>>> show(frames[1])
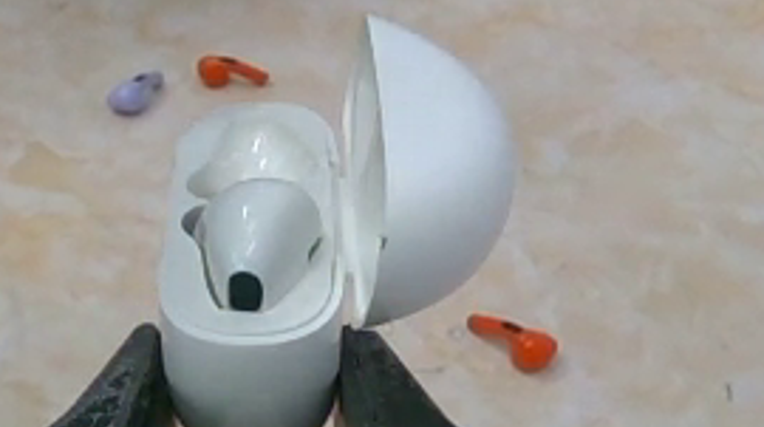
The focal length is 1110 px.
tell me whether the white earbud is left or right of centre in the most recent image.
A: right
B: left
B: left
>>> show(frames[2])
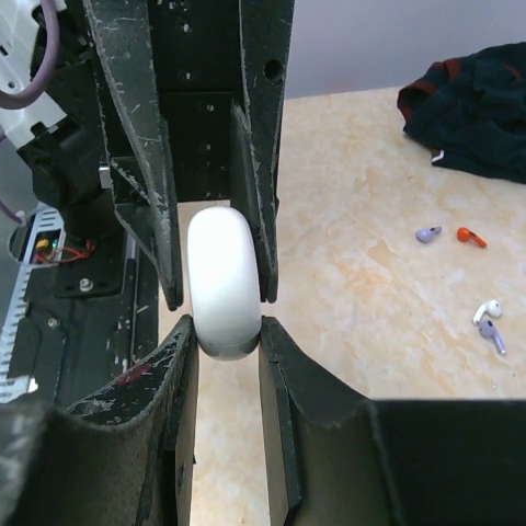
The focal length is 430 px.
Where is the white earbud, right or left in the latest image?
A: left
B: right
B: right
